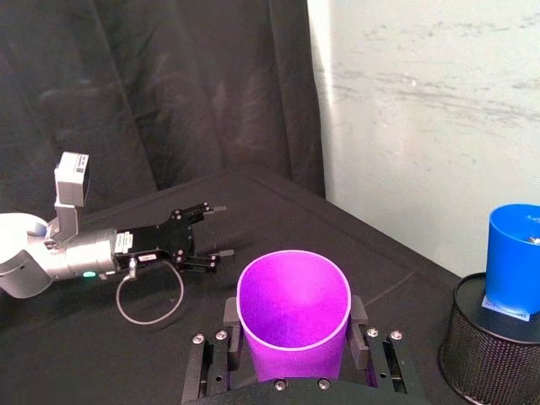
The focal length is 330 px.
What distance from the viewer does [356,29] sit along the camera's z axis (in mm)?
826

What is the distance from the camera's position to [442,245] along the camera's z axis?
0.814 meters

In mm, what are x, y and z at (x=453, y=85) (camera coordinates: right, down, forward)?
(363, -232, 649)

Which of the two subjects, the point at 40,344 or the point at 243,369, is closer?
the point at 243,369

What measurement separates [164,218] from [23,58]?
1.342 ft

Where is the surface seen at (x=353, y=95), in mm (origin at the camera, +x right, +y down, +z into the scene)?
(233, -299, 921)

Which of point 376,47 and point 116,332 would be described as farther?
point 376,47

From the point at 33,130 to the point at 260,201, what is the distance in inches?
19.52

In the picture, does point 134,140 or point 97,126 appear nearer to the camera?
point 97,126

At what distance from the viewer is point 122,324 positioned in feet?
1.535

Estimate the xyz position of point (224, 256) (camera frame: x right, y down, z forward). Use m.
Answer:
(-0.057, 0.069, 0.426)

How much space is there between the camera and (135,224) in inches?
28.21

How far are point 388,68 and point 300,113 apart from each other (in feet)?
0.847

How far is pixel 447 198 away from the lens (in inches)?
29.63

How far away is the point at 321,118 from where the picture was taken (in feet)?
3.579

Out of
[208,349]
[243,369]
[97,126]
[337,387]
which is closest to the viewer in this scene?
[337,387]

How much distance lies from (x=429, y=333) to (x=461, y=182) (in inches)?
17.07

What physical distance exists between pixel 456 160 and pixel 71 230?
711mm

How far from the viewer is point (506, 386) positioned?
0.951 ft

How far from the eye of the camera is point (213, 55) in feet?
2.618

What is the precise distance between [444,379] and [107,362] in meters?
0.392

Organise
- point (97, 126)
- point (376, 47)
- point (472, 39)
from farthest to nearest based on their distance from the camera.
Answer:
point (376, 47) → point (97, 126) → point (472, 39)

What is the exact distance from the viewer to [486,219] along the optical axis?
26.92 inches
